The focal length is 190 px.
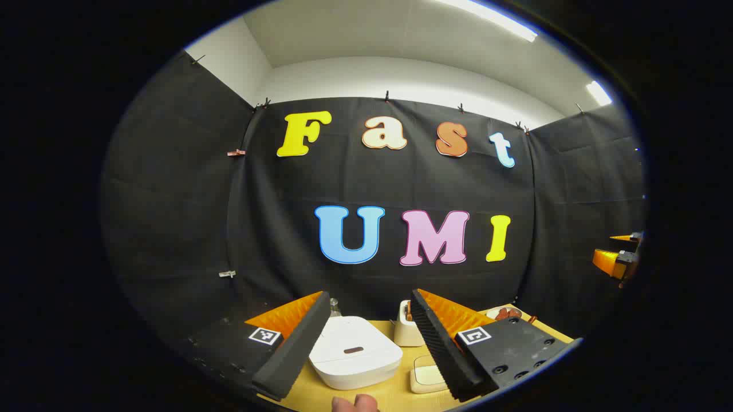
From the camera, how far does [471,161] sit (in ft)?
2.702

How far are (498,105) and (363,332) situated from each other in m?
1.730

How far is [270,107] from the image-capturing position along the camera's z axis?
2.940ft

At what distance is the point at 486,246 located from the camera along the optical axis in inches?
30.45

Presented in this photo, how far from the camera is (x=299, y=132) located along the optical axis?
34.71 inches

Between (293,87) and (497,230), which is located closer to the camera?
(497,230)

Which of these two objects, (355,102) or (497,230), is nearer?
(497,230)

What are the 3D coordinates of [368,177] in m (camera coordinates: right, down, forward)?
(0.005, -0.175, 0.860)

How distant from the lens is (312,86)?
93.0 centimetres

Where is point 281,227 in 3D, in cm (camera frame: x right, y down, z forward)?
(-42.9, 10.2, 84.0)

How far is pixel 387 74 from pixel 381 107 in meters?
0.399

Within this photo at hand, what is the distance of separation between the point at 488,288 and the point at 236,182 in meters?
1.535

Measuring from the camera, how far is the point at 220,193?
72.4 centimetres

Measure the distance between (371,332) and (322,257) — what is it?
1.543 feet

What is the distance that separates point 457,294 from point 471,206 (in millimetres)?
503

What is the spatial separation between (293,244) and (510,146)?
4.671ft

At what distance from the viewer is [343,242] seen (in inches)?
32.93

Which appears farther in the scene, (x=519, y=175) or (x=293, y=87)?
(x=293, y=87)

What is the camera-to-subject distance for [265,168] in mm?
861

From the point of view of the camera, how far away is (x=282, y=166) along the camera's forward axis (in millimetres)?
865

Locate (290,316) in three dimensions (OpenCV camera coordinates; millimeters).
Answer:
(-46, 71, 84)
